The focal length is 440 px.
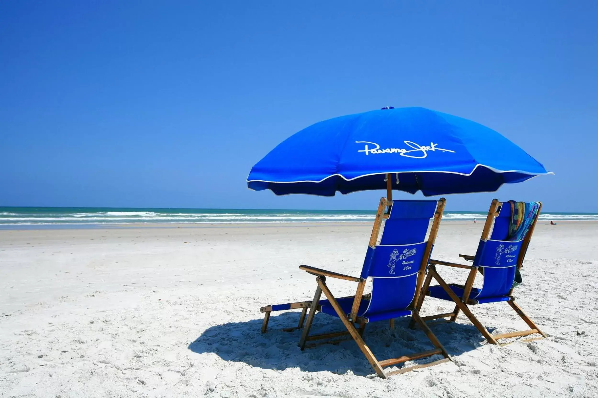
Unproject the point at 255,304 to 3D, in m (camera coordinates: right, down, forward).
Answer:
(-0.50, 1.22, 5.16)

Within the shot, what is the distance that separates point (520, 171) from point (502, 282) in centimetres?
115

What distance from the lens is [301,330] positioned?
4090 millimetres

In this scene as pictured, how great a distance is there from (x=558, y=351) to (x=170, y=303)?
12.5 ft

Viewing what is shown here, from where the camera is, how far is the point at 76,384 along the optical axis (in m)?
2.85

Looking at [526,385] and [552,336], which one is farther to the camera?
[552,336]

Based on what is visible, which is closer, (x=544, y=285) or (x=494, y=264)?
(x=494, y=264)

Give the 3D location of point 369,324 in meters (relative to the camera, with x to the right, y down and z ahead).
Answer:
(0.67, 1.21, 4.27)

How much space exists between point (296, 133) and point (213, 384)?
81.6 inches

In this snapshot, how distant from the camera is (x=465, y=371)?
3.10 meters

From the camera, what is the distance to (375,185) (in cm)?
509

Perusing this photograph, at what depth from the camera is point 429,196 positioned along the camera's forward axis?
207 inches

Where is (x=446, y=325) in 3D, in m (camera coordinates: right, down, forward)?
(1.42, 1.22, 4.27)

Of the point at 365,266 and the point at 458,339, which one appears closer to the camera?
the point at 365,266

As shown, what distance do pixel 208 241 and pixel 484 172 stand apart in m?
9.52

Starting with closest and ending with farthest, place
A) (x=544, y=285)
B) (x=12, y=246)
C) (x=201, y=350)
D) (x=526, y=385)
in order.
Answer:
(x=526, y=385), (x=201, y=350), (x=544, y=285), (x=12, y=246)

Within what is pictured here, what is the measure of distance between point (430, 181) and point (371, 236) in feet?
7.52

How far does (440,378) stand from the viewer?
2943 millimetres

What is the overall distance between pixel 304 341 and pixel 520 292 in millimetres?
3566

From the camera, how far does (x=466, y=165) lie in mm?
2793

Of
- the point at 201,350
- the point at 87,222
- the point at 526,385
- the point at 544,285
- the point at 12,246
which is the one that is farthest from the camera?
the point at 87,222

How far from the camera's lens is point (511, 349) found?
3.56 meters

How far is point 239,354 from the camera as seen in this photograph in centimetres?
342
